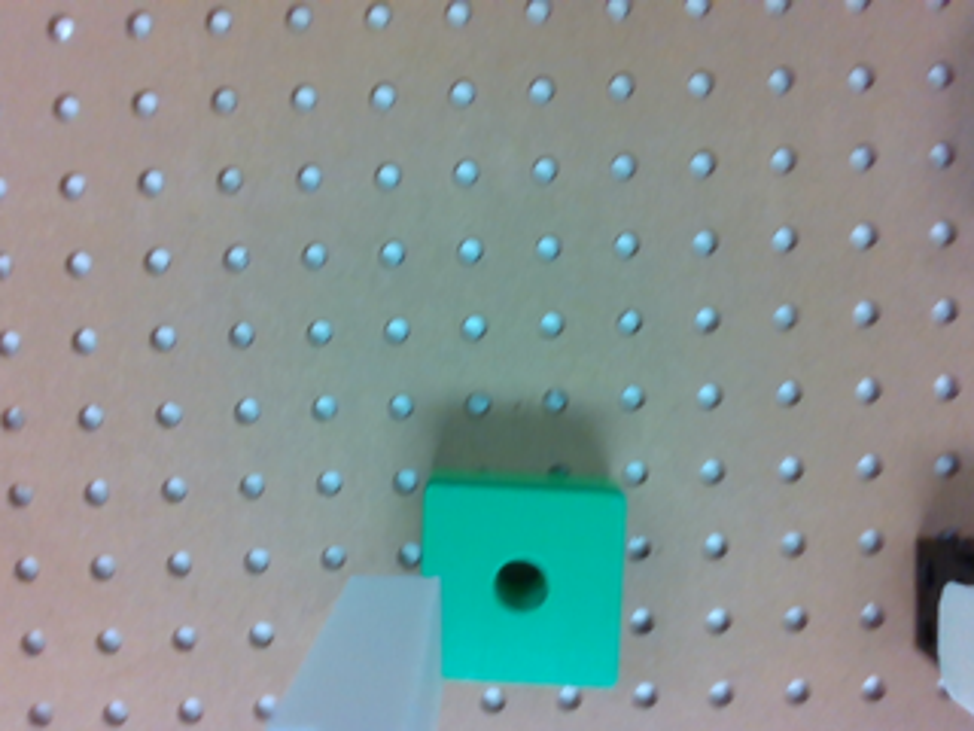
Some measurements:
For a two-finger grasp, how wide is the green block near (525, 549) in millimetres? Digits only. 59
